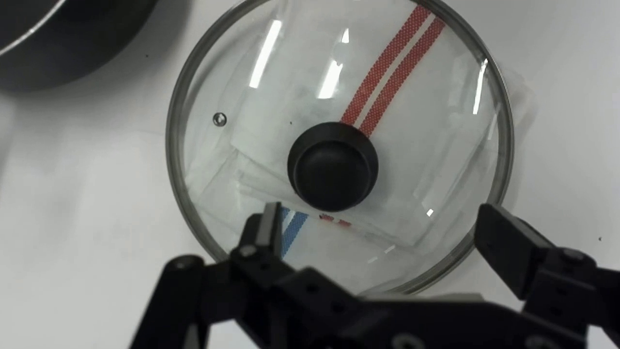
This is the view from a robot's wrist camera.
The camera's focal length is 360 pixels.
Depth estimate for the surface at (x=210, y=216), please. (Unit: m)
0.294

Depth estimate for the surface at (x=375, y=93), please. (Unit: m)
0.264

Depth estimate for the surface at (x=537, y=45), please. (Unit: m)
0.284

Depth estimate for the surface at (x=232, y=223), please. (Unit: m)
0.294

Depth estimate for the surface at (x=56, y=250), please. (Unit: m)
0.305

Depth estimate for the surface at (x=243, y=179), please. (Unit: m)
0.280

